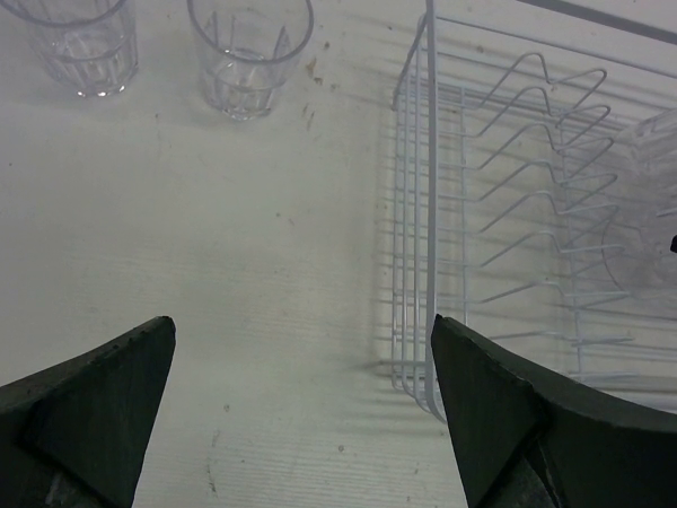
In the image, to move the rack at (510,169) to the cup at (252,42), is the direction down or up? up
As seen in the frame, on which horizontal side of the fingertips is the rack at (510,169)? right
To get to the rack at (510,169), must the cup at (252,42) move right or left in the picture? right
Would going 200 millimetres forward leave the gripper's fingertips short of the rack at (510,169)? yes
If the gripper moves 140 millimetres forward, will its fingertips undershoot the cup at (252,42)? yes
